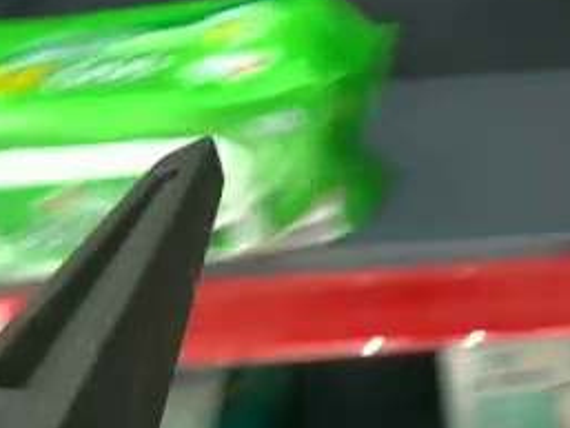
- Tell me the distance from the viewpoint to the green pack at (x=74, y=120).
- 11.5 inches
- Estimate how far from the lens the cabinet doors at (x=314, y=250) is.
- I don't see any cabinet doors in this image.
